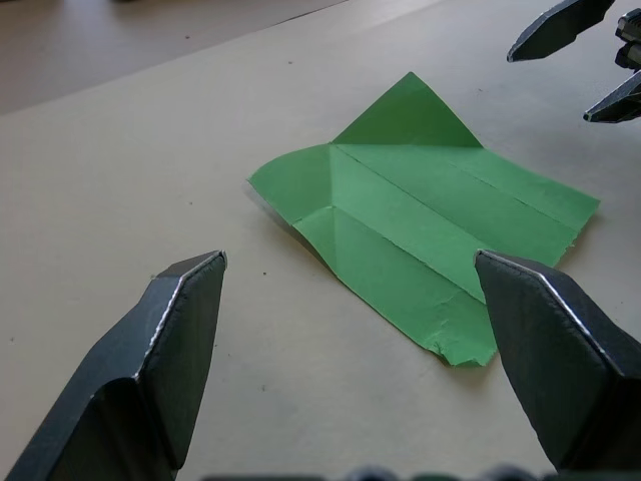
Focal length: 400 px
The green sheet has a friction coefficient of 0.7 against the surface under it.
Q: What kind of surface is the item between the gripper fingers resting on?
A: A plain, pale flat surface
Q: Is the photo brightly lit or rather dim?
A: Rather dim, with soft light
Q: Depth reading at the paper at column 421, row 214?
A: 20.7 centimeters, roughly.
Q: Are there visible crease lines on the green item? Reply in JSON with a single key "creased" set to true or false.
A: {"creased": true}
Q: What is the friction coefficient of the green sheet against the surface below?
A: 0.7
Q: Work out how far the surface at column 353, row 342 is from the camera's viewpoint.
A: 16.3 centimeters, roughly.
